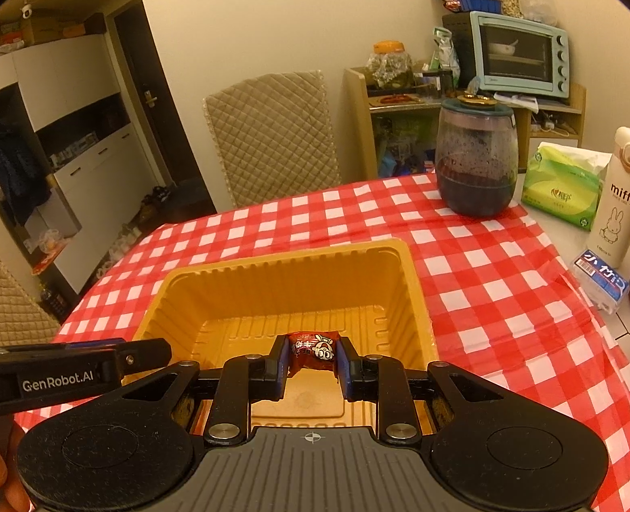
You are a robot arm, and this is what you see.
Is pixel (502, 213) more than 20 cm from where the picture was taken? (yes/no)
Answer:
yes
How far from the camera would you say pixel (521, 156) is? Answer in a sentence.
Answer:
The camera is 85.2 cm from pixel (521, 156).
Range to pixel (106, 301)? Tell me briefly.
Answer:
42.0 cm or so.
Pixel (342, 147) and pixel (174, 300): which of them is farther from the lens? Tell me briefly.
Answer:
Looks like pixel (342, 147).
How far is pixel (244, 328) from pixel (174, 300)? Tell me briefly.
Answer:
Roughly 8.8 cm.
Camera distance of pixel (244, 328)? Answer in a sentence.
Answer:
I'd estimate 32.4 cm.
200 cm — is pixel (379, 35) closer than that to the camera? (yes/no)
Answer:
yes
